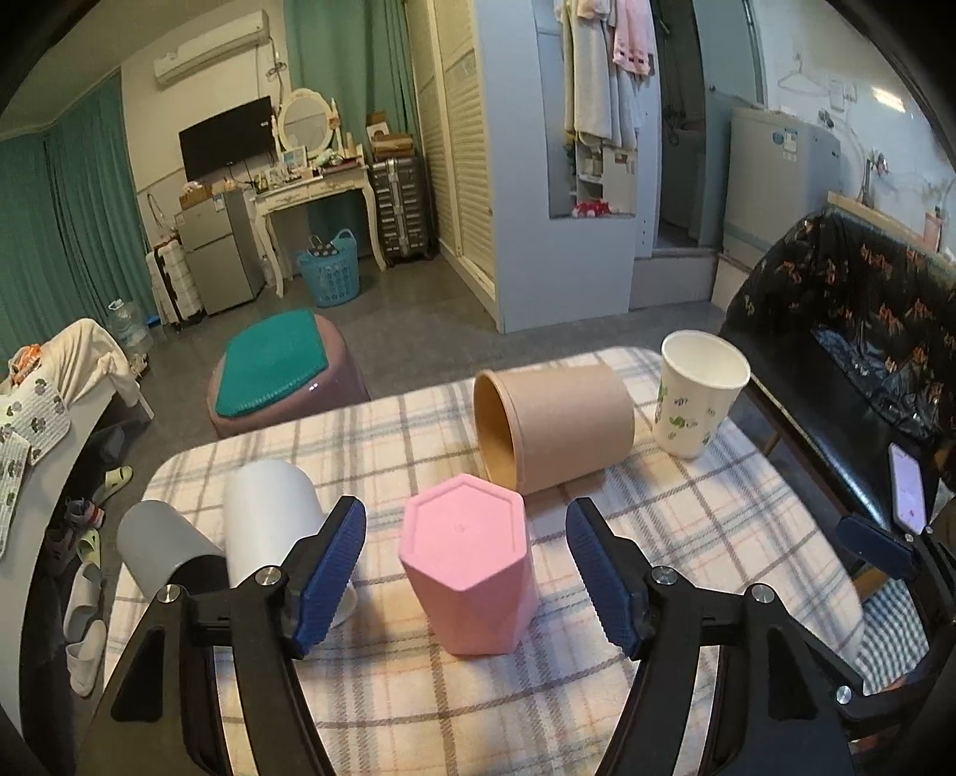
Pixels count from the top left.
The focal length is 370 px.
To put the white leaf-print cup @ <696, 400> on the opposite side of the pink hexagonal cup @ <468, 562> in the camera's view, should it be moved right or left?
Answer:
left
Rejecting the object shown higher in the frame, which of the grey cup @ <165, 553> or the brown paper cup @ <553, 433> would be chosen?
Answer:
the grey cup
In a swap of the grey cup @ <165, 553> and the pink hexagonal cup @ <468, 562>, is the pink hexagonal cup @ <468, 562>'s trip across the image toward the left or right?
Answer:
left
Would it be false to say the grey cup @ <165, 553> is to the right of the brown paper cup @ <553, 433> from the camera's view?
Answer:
yes
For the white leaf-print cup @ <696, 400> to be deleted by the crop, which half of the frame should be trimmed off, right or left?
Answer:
right
